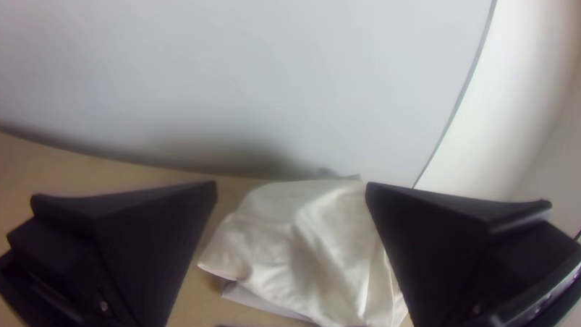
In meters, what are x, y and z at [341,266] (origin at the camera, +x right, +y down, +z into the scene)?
(0.052, 0.110, 0.243)

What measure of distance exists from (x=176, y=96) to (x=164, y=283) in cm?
51.7

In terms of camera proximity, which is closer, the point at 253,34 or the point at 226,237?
the point at 226,237

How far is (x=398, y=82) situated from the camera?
543 millimetres

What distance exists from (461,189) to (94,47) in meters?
1.350

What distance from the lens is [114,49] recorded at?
398 mm

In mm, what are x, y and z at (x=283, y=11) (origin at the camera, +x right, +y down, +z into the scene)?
(-14, -291, 413)

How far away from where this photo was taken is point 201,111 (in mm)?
533

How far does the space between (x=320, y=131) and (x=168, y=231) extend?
22.00 inches

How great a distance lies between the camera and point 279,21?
16.78 inches

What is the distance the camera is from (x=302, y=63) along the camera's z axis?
49.1cm

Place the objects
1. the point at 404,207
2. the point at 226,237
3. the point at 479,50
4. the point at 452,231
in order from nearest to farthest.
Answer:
the point at 452,231
the point at 404,207
the point at 226,237
the point at 479,50

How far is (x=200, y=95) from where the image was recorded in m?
0.509

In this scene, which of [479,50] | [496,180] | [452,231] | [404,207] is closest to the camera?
[452,231]

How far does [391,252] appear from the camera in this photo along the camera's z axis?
0.089 m

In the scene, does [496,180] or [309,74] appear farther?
[496,180]

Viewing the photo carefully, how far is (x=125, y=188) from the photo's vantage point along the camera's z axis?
0.404 meters

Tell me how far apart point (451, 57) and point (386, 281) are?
582 millimetres

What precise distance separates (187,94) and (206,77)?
0.062 meters

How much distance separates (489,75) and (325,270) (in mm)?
748

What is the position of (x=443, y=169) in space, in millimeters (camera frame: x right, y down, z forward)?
(559, 42, 789)

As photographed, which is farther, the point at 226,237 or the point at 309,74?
the point at 309,74

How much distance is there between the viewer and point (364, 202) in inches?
12.98
